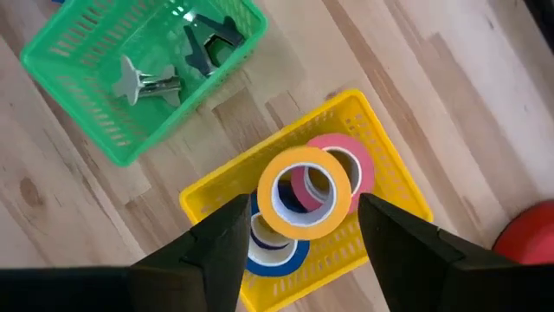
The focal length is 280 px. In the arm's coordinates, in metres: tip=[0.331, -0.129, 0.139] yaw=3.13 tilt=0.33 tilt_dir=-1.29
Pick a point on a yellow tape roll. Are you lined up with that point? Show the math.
Yellow tape roll: pixel (303, 192)
Spot straight below the gripper: (309, 175)
Gap right in the picture ≈ -0.005 m
Gap up in the picture ≈ -0.012 m
Picture right, in the arm's axes = (cos(yaw), sin(yaw)) = (cos(3.13), sin(3.13)) = (-1.000, 0.012)
Picture up, in the arm's axes = (-sin(yaw), cos(yaw)) = (-0.012, -1.000)
Move = gap right × picture right + gap up × picture up = -0.005 × (-1.000, 0.012) + (-0.012) × (-0.012, -1.000) = (0.005, 0.012) m
Target = tip + move = (0.331, -0.129) + (0.005, 0.012) = (0.336, -0.117) m
Distance to move = √(0.005² + 0.012²) = 0.013 m
Lined up (within 0.02 m)? 0.013 < 0.02, so yes
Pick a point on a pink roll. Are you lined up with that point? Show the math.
Pink roll: pixel (355, 165)
Spot straight below the gripper: (309, 175)
Gap right in the picture ≈ 0.033 m
Gap up in the picture ≈ 0.008 m
Picture right, in the arm's axes = (cos(yaw), sin(yaw)) = (cos(3.13), sin(3.13)) = (-1.000, 0.012)
Picture up, in the arm's axes = (-sin(yaw), cos(yaw)) = (-0.012, -1.000)
Move = gap right × picture right + gap up × picture up = 0.033 × (-1.000, 0.012) + 0.008 × (-0.012, -1.000) = (-0.033, -0.008) m
Target = tip + move = (0.331, -0.129) + (-0.033, -0.008) = (0.298, -0.137) m
Distance to move = √((-0.033)² + (-0.008)²) = 0.034 m
Lined up (within 0.02 m)? 0.034 ≥ 0.02, so no
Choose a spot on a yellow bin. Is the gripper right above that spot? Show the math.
Yellow bin: pixel (394, 185)
Spot straight below the gripper: (309, 175)
Gap right in the picture ≈ 0.066 m
Gap up in the picture ≈ -0.009 m
Picture right, in the arm's axes = (cos(yaw), sin(yaw)) = (cos(3.13), sin(3.13)) = (-1.000, 0.012)
Picture up, in the arm's axes = (-sin(yaw), cos(yaw)) = (-0.012, -1.000)
Move = gap right × picture right + gap up × picture up = 0.066 × (-1.000, 0.012) + (-0.009) × (-0.012, -1.000) = (-0.066, 0.010) m
Target = tip + move = (0.331, -0.129) + (-0.066, 0.010) = (0.265, -0.119) m
Distance to move = √((-0.066)² + 0.010²) = 0.067 m
Lined up (within 0.02 m)? 0.067 ≥ 0.02, so no
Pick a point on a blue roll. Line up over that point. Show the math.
Blue roll: pixel (275, 247)
Spot straight below the gripper: (309, 175)
Gap right in the picture ≈ -0.028 m
Gap up in the picture ≈ -0.062 m
Picture right, in the arm's axes = (cos(yaw), sin(yaw)) = (cos(3.13), sin(3.13)) = (-1.000, 0.012)
Picture up, in the arm's axes = (-sin(yaw), cos(yaw)) = (-0.012, -1.000)
Move = gap right × picture right + gap up × picture up = -0.028 × (-1.000, 0.012) + (-0.062) × (-0.012, -1.000) = (0.029, 0.062) m
Target = tip + move = (0.331, -0.129) + (0.029, 0.062) = (0.360, -0.067) m
Distance to move = √(0.029² + 0.062²) = 0.068 m
Lined up before moving (within 0.02 m)? 0.068 ≥ 0.02, so no
